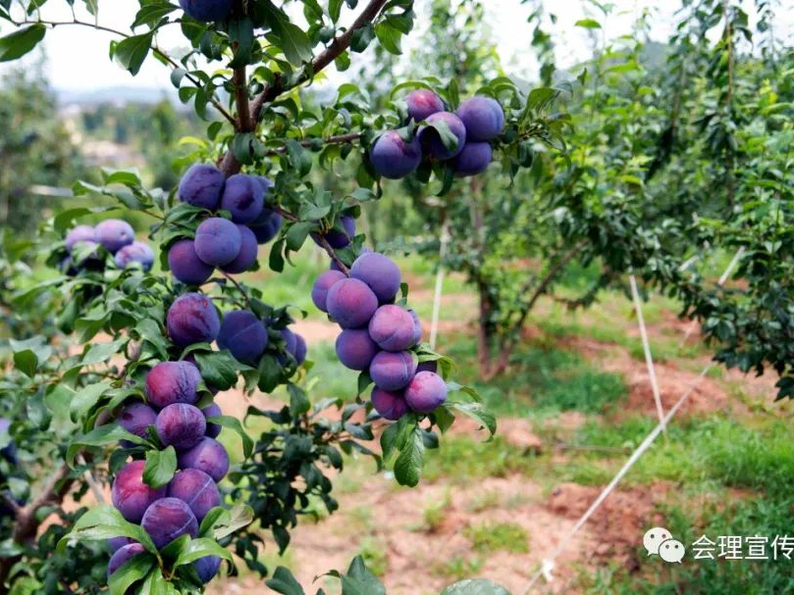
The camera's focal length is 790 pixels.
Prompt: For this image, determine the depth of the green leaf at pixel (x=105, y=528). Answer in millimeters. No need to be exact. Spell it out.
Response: six hundred sixty-eight millimetres

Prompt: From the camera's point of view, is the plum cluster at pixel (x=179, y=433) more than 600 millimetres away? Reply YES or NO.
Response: YES

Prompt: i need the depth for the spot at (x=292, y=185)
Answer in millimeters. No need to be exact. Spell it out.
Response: nine hundred one millimetres

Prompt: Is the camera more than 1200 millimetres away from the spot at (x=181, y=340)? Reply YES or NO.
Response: NO

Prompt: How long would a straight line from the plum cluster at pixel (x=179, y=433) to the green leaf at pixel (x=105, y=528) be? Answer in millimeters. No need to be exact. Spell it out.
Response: one hundred five millimetres

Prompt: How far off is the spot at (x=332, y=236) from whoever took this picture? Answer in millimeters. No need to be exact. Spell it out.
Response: eight hundred sixty-six millimetres

